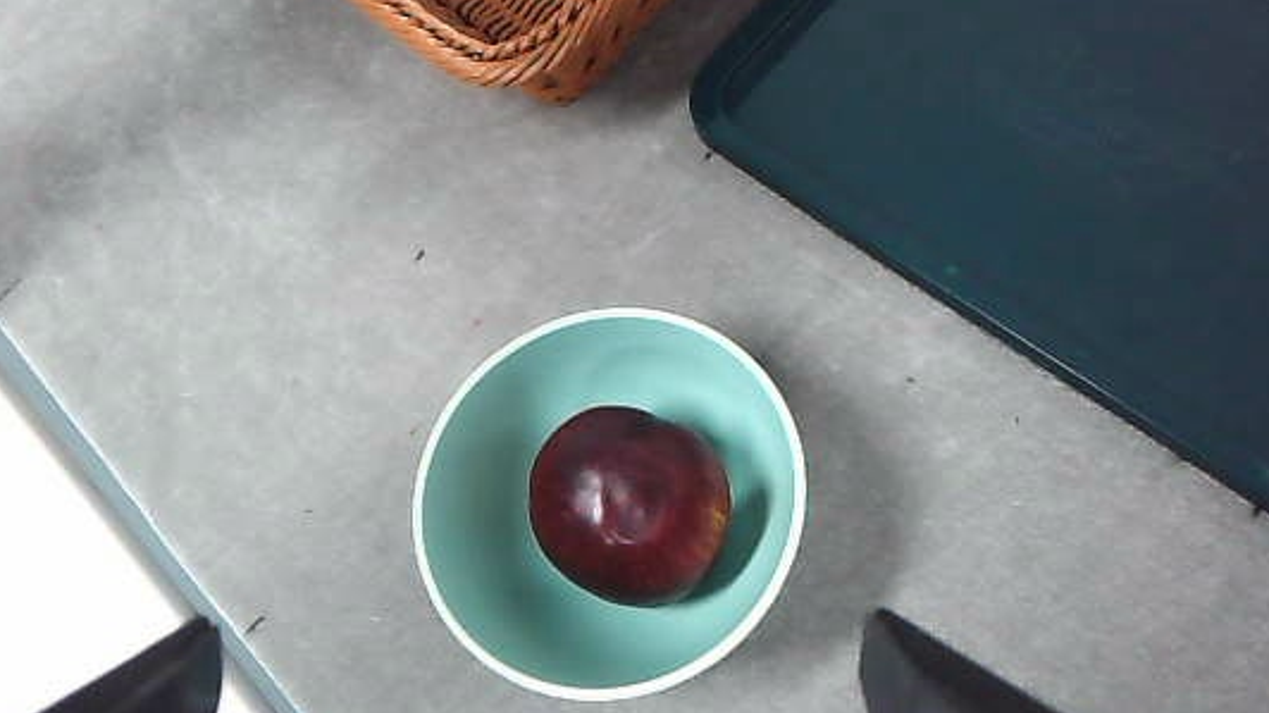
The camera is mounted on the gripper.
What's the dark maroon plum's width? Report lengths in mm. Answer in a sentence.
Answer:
The dark maroon plum measures 61 mm across.
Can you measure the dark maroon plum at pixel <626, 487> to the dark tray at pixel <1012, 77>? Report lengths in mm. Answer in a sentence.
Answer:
Measured in 3D, the distance from the dark maroon plum at pixel <626, 487> to the dark tray at pixel <1012, 77> is 211 mm.
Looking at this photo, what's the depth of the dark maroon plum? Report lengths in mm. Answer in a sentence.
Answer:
The picture puts the dark maroon plum at a depth of 313 mm.
